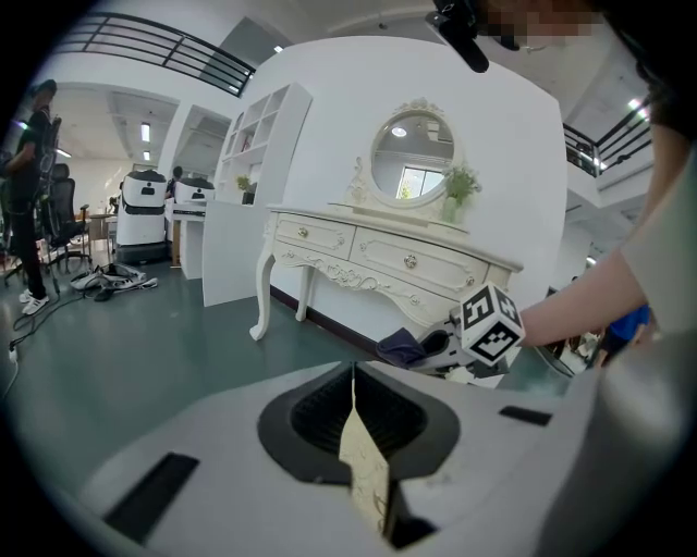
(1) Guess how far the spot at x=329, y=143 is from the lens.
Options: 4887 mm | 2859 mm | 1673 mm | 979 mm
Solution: 979 mm
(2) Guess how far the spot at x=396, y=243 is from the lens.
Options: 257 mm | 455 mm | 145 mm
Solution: 455 mm
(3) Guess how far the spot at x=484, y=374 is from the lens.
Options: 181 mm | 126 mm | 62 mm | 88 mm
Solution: 181 mm
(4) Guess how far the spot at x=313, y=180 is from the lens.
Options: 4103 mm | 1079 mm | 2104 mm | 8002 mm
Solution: 1079 mm
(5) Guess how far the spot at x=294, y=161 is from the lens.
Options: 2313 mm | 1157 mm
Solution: 1157 mm
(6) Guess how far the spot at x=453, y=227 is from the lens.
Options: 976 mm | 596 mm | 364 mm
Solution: 596 mm
